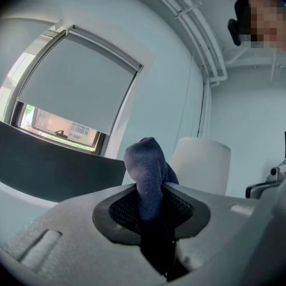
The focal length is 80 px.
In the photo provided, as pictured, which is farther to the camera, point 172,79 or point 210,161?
point 172,79

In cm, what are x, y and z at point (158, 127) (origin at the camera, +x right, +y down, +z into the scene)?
(11.2, -11.8, 60.4)

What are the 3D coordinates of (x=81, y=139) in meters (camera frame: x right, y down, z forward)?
(-0.540, -0.030, 0.663)

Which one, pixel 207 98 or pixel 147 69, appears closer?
pixel 147 69

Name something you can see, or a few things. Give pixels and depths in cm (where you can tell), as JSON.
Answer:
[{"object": "cloth", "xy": [148, 170], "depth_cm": 8.9}, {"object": "shade", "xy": [79, 79]}]

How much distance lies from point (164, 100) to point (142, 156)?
0.639 m

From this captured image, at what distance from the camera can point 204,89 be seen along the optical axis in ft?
3.691

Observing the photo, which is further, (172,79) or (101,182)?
(172,79)

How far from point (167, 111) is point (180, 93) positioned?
0.300 metres

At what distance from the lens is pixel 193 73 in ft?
2.863

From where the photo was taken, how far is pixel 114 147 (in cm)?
48.0

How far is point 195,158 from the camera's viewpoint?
117 mm

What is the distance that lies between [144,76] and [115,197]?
648mm

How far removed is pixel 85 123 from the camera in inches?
18.60

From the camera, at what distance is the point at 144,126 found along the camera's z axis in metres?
0.536

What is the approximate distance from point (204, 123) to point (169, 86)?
810mm

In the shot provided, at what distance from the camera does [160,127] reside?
0.614m

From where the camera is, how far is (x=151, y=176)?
8.8cm
